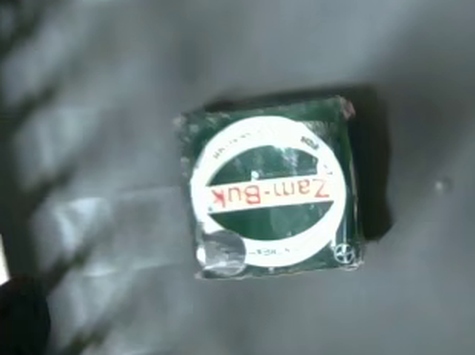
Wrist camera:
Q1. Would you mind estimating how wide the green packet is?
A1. 0.061 m

